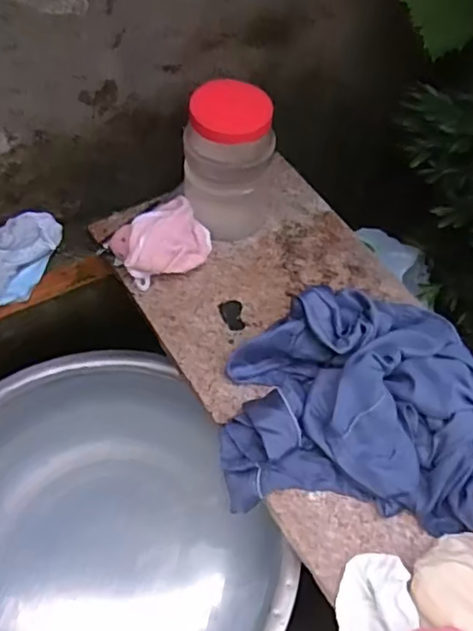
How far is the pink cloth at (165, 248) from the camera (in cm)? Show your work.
Opposite edges: (115, 260), (192, 208)
True span ~ 10.7 cm
Span in pixels = sqrt((192 - 115)**2 + (260 - 208)**2) = 93 px
Focal length ~ 600 px
Depth = focal length * true span / span in pixels = 600 * 10.7 / 93 = 69.0 cm
